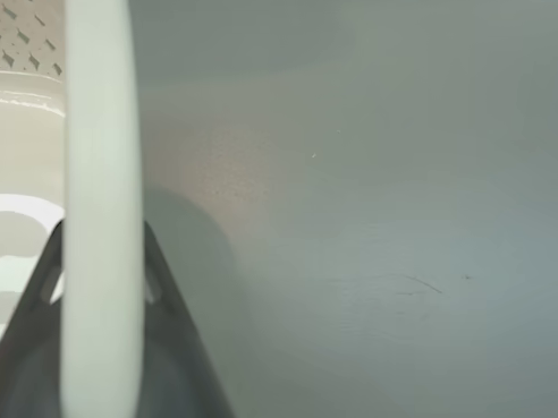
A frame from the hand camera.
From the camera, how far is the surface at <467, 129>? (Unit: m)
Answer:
0.253 m
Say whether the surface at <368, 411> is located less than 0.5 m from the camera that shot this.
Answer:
yep
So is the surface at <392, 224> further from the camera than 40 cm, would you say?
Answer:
nope
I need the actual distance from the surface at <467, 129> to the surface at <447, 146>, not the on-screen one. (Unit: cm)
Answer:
1.0 cm
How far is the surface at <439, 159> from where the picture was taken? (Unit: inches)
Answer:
9.9 in
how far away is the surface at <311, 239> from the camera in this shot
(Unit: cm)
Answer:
23.6 cm
